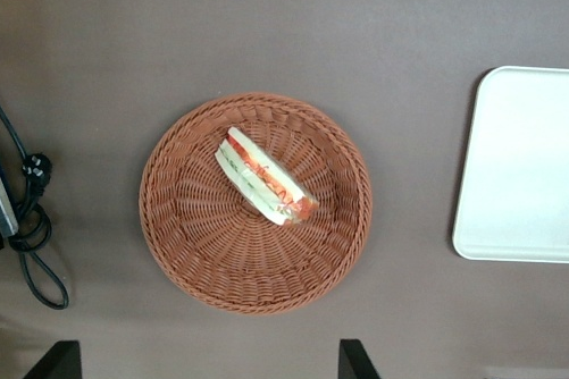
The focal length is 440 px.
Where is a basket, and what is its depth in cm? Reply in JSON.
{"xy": [185, 260], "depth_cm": 60.0}
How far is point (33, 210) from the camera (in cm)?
60.7
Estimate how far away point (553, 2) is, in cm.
54.5
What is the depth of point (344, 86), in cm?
57.1
